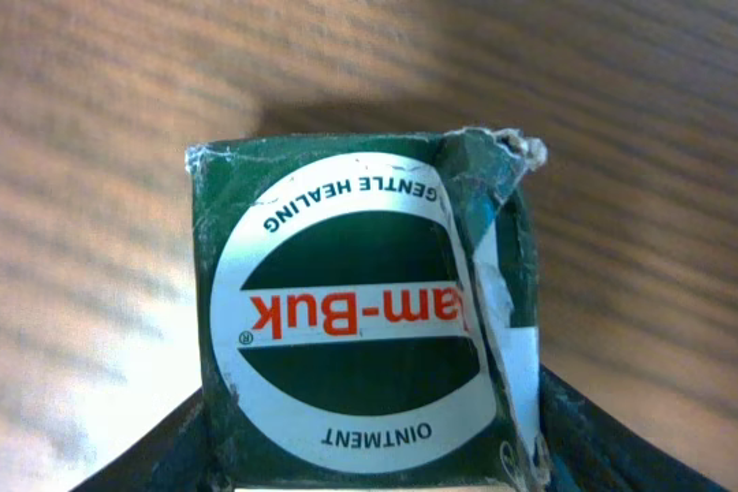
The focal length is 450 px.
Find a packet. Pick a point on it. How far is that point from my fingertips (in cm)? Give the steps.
Where the fingertips would meet: pixel (365, 407), depth ~ 9.5 cm
Packet: pixel (365, 257), depth ~ 7.2 cm
Ahead = object depth - fingertip depth = 7.2 - 9.5 = -2.3 cm
Right of the fingertips ~ 0.0 cm
Down from the fingertips ~ -3.3 cm
Straight-line distance = sqrt(ahead**2 + right**2 + down**2) = sqrt((-2.3)**2 + 0.0**2 + (-3.3)**2) = 4.0 cm
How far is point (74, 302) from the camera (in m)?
0.106
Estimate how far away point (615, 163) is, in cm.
11.1
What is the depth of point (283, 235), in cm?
7.2
